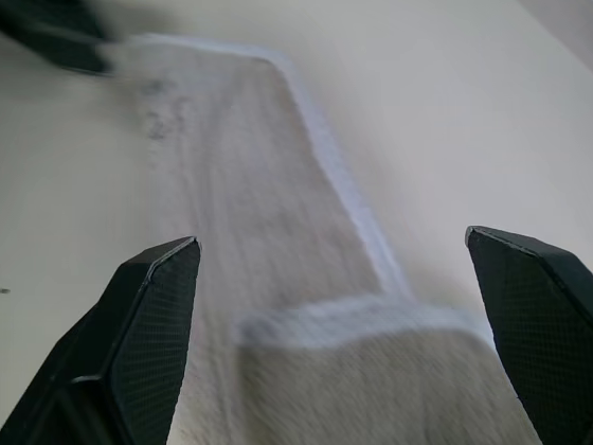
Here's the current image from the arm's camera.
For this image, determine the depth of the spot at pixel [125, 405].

It's about 60 millimetres away.

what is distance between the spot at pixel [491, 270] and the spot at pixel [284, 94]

Looks like 202 millimetres.

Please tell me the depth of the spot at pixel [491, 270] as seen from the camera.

About 92 millimetres.

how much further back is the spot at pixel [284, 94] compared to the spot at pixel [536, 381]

The spot at pixel [284, 94] is farther by 189 millimetres.

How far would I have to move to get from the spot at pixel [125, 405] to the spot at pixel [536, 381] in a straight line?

Around 71 millimetres.

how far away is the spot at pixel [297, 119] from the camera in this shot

That's 254 millimetres.

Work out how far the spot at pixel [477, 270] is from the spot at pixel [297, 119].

The distance is about 177 millimetres.

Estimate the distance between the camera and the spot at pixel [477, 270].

Close to 100 millimetres.

